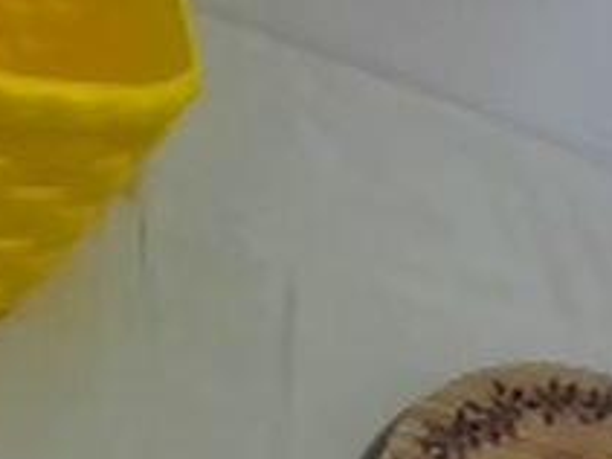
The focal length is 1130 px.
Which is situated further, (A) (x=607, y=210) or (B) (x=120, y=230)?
(A) (x=607, y=210)

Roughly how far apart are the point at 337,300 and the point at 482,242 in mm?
129

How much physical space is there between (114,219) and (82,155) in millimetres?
151

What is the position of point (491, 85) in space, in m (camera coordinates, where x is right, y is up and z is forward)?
(0.123, 0.095, 0.730)

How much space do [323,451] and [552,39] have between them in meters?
0.387

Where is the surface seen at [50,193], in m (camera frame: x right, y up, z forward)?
(-0.082, 0.012, 0.357)

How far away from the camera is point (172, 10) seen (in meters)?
0.418

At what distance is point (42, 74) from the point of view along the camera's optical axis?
0.513m

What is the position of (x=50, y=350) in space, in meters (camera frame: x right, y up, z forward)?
(-0.096, -0.045, 0.416)

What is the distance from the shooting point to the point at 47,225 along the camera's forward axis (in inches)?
14.63

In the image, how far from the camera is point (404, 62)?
713 mm

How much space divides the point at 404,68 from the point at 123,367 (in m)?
0.357

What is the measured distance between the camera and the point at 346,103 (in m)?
0.680

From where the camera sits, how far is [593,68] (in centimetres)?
72.9

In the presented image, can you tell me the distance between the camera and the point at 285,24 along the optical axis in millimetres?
692

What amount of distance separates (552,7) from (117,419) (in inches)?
17.12

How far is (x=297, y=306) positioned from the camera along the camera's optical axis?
1.633ft

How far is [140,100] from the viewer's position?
0.347 m

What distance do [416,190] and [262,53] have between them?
13.4cm
